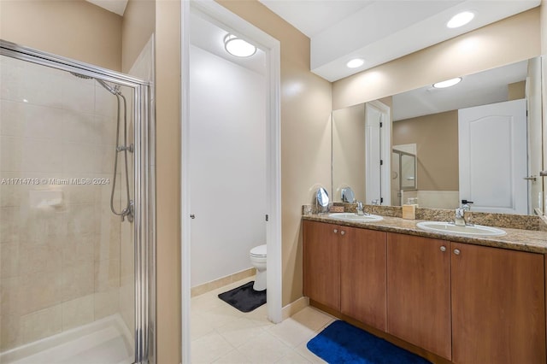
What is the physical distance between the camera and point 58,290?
167cm

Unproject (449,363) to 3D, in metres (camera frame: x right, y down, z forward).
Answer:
(1.12, 1.16, 1.47)

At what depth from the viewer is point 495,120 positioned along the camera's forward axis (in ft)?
5.49

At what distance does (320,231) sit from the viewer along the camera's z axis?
2090 mm

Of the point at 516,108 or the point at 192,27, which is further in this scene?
the point at 192,27

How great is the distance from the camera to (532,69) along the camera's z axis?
1.52 meters

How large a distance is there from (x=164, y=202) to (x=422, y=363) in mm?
1955

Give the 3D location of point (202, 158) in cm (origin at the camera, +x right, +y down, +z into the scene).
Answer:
(-77, -26, 252)

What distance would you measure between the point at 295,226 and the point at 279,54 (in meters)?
1.56

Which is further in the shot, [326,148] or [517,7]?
[326,148]

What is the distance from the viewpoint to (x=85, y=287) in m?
1.73

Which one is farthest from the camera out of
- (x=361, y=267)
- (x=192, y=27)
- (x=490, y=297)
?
(x=192, y=27)

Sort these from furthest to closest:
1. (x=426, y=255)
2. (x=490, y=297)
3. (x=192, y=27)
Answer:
(x=192, y=27) > (x=426, y=255) > (x=490, y=297)

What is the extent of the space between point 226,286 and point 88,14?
9.52ft

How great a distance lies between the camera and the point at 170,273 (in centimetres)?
136

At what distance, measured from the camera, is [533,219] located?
4.95ft

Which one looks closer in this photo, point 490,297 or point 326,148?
point 490,297

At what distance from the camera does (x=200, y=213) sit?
2492 mm

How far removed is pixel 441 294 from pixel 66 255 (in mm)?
2555

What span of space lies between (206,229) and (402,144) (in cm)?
216

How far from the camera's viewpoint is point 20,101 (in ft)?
4.98

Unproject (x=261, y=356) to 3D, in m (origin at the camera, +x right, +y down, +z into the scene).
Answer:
(-0.08, 1.20, 1.58)

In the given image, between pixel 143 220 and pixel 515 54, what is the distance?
2706mm
